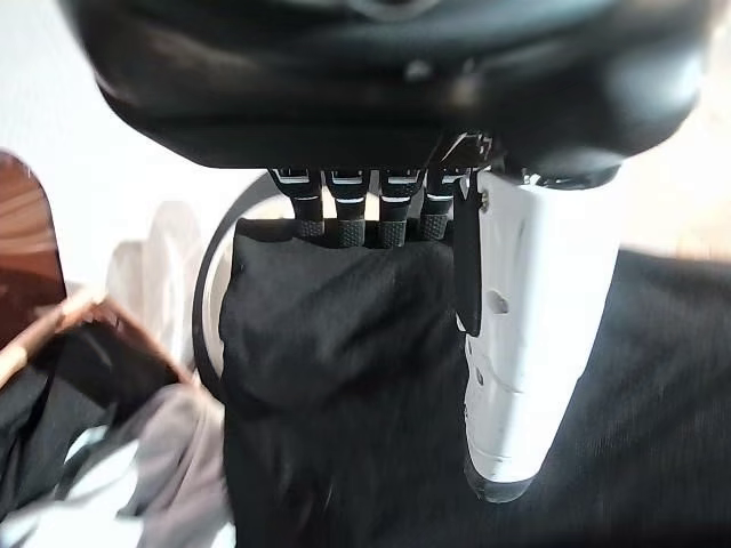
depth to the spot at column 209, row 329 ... 17.9in
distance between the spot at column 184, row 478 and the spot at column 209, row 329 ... 7.9in
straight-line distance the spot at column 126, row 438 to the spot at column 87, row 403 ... 1.5in
